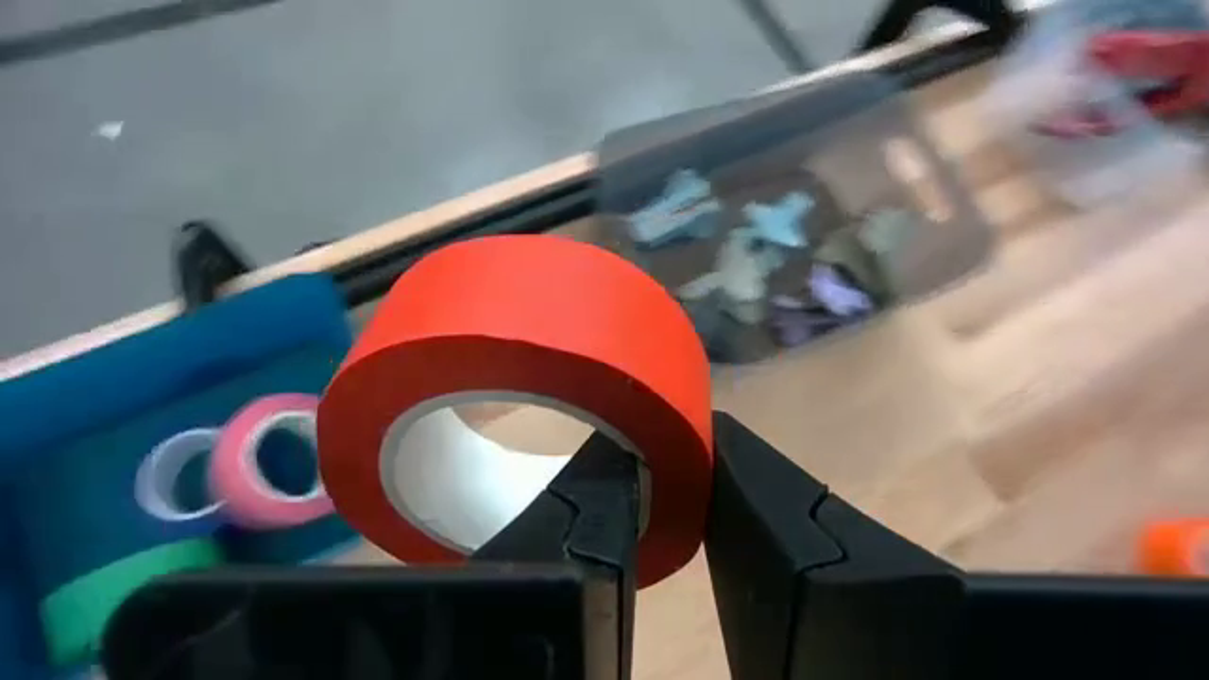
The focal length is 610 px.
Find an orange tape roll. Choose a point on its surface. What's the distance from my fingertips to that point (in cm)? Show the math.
Where the fingertips would meet: at (665, 451), depth: about 11.0 cm
Orange tape roll: at (522, 318), depth: about 7.9 cm
Forward = object depth - fingertip depth = 7.9 - 11.0 = -3.1 cm
Right of the fingertips: about -2.1 cm
Down from the fingertips: about -2.3 cm
Distance = sqrt(forward^2 + right^2 + down^2) = sqrt((-3.1)^2 + (-2.1)^2 + (-2.3)^2) = 4.4 cm
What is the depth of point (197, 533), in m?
0.281
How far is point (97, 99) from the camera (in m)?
1.356
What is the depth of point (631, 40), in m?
1.617
